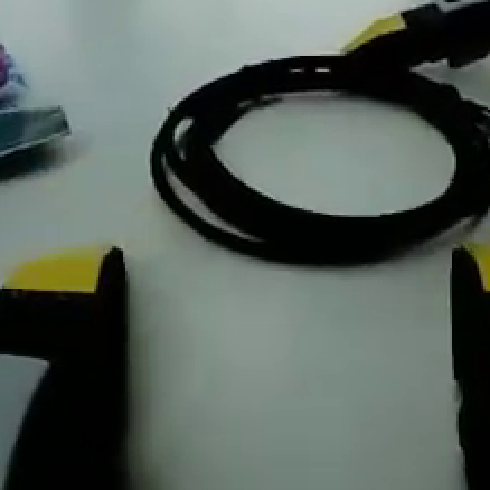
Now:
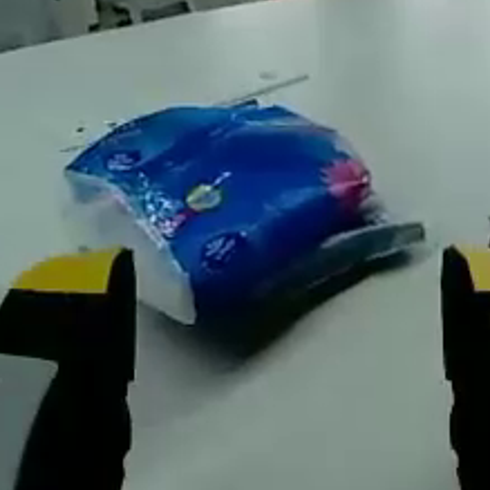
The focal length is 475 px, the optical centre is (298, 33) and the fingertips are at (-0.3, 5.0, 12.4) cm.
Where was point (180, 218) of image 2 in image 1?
out of view
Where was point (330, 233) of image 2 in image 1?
out of view
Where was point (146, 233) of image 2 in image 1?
out of view
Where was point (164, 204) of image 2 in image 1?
out of view
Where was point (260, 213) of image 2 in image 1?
out of view
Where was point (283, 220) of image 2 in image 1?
out of view
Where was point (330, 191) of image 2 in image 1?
out of view
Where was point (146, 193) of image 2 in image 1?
out of view
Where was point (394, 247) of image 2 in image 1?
[27, 140]
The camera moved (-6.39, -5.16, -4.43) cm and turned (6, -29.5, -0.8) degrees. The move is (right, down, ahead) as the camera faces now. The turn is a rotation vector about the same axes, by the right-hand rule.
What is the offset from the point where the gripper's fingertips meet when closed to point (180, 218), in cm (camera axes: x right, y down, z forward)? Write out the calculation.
Match in image 1: out of view, so can't triangulate
Estimated depth: about 18.3 cm
Right of the camera: about -4.9 cm
Down from the camera: about 7.7 cm
From the fingertips = (right, down, depth) - fingertips = (-4.9, 7.7, 18.3) - (-0.3, 5.0, 12.4) = (-4.6, 2.7, 5.9) cm
Would closing now pinch that exact spot? no
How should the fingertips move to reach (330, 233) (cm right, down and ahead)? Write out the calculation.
Match in image 1: out of view, so can't triangulate
Estimated depth: about 21.7 cm
Right of the camera: about 1.5 cm
Down from the camera: about 9.8 cm
From the fingertips = (right, down, depth) - fingertips = (1.5, 9.8, 21.7) - (-0.3, 5.0, 12.4) = (1.8, 4.8, 9.3) cm
Would closing now pinch that exact spot? no
